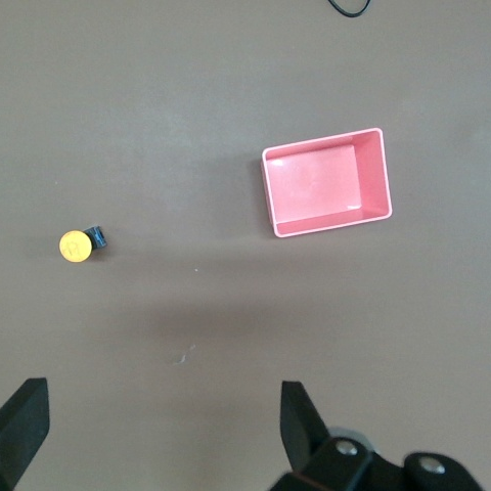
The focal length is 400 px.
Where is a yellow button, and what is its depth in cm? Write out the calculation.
Pixel: (75, 242)
Opposite edges: (59, 246), (91, 246)
Size in the image = 91 - 59 = 32 px
Real size ~ 4.0 cm
Depth = focal length * real size / size in the image = 400 * 4.0 / 32 = 50.0 cm
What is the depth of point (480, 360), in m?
0.57
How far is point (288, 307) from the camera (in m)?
0.57
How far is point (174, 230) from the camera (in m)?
0.55
